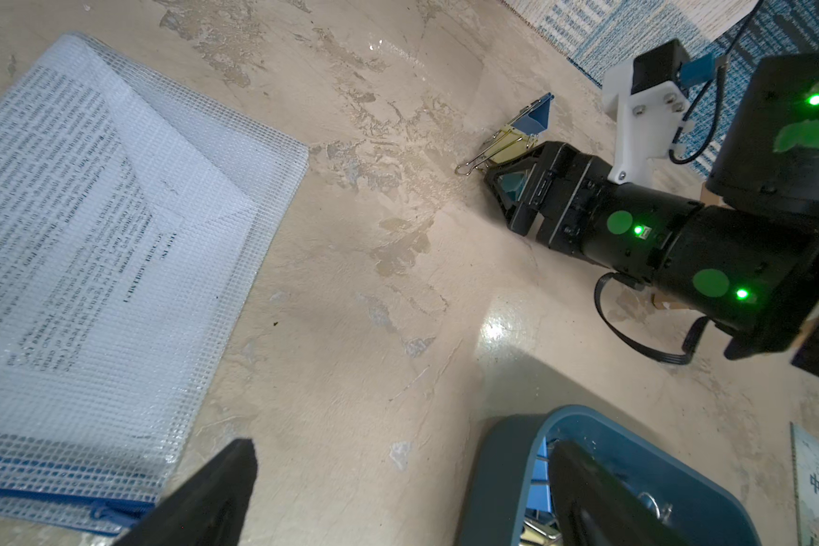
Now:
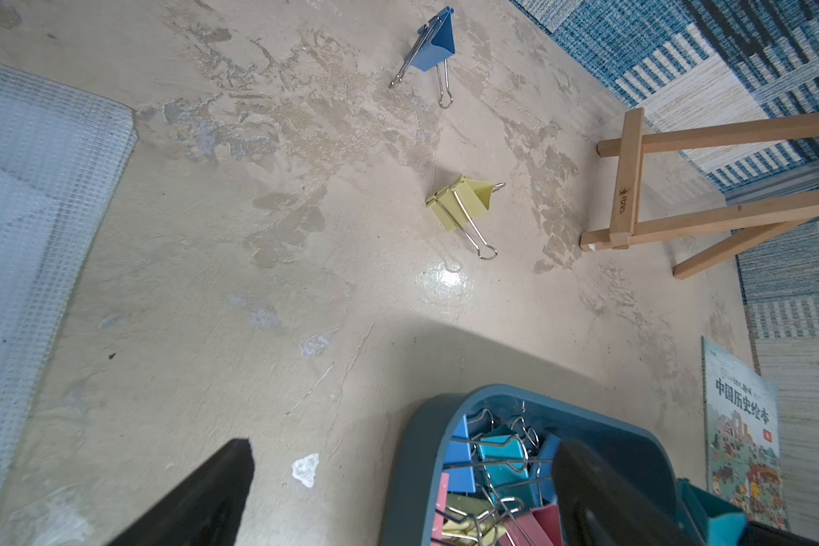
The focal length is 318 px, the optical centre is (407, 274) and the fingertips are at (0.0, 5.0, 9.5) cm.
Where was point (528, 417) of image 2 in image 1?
[600, 457]
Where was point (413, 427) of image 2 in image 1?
[493, 438]
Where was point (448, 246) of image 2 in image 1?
[529, 282]
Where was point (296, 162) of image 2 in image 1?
[412, 196]
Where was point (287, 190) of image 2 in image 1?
[404, 217]
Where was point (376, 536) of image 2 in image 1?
[453, 533]
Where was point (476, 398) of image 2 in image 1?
[560, 416]
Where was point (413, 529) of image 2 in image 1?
[500, 530]
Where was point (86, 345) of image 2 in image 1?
[260, 312]
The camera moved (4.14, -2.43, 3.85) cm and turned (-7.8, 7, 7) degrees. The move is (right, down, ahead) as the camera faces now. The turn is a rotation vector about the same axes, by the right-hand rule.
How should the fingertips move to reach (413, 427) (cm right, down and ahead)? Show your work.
Match in image 1: (493, 438)
Lens distortion: small
With the camera's turn undone = (493, 438) rotated by (7.8, -7, -7) degrees = (464, 375)
Shift in y = 375 - 427 = -52 px
Pixels from centre = 375 - 274 = 101 px
Depth = (focal length × move down - pixels from centre × move ahead) / shift = (318 × (-2.43) - 101 × 3.85) / (-52) = (-772.74 - 388.85) / (-52) = -1161.59 / (-52) = 22.3 cm
Right of the camera ≈ 0.5 cm
Down from the camera ≈ 10.1 cm
Offset = (right, down, depth) - fingertips = (0.5, 10.1, 22.3) - (0.0, 5.0, 9.5) = (0.5, 5.1, 12.8) cm
Is that point where the fingertips would close? no
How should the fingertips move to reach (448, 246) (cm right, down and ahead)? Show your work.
Match in image 1: (529, 282)
Lens distortion: small
With the camera's turn undone = (529, 282) rotated by (7.8, -7, -7) degrees = (485, 227)
Shift in x = 485 - 448 = 37 px
Pixels from centre = 485 - 407 = 78 px
Depth = (focal length × move right - pixels from centre × move ahead) / shift = (318 × 4.14 - 78 × 3.85) / 37 = (1316.52 - 300.3) / 37 = 1016.22 / 37 = 27.5 cm
Right of the camera = (x - centre x) × depth / focal length = (448 - 407) × 27.5 / 318 = 3.5 cm
Down from the camera = (y - centre y) × depth / focal length = (246 - 274) × 27.5 / 318 = -2.4 cm
Offset = (right, down, depth) - fingertips = (3.5, -2.4, 27.5) - (0.0, 5.0, 9.5) = (3.5, -7.4, 18.0) cm
Is that point where the fingertips would close? no
